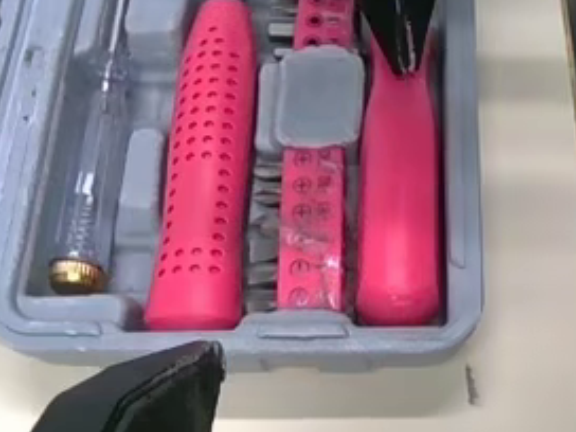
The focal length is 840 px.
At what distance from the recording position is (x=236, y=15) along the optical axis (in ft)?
0.809

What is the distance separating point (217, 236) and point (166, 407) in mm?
131

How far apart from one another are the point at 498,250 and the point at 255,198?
0.218 feet

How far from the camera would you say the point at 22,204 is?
218mm

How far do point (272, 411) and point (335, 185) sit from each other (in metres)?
0.059

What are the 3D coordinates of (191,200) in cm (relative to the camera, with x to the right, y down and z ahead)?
(-2.3, -0.4, 21.8)

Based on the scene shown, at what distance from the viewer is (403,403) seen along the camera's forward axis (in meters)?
0.205

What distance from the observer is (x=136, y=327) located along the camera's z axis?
20.9 centimetres

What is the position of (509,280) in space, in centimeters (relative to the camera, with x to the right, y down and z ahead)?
(5.9, 1.7, 21.8)

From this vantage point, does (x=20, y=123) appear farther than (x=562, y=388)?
Yes

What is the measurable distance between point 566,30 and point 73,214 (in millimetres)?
156

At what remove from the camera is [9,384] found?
0.221 metres

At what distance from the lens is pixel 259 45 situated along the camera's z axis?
25.5 cm

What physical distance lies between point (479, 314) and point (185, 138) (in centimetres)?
9.0

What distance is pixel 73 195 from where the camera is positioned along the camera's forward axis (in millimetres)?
226

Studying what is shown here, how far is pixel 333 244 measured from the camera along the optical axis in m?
0.207

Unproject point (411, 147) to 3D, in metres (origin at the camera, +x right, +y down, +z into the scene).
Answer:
(0.032, -0.017, 0.214)

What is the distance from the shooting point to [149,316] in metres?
0.205

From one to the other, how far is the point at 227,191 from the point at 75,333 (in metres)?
0.051

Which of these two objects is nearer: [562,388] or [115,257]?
[562,388]
